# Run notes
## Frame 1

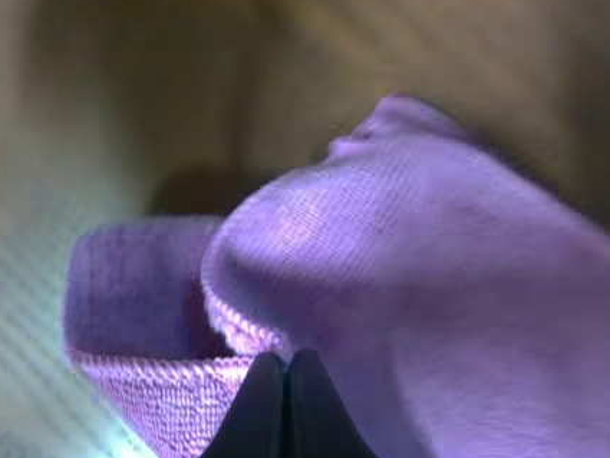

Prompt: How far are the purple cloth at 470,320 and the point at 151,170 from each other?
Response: 127 mm

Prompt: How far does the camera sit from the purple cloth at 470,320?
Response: 147 mm

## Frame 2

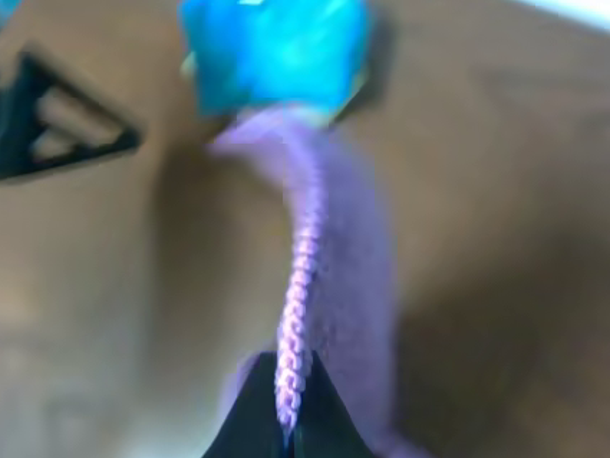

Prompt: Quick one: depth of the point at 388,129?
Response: 434 mm

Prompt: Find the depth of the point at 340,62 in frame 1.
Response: 175 mm

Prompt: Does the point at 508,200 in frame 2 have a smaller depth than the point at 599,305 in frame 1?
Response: no

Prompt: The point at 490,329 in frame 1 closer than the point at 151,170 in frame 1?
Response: yes

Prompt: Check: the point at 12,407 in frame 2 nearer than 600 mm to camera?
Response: yes

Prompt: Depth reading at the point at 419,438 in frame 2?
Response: 337 mm

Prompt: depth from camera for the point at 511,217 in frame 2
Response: 387 mm

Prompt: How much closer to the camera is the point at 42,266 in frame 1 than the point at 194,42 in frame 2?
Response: 227 mm

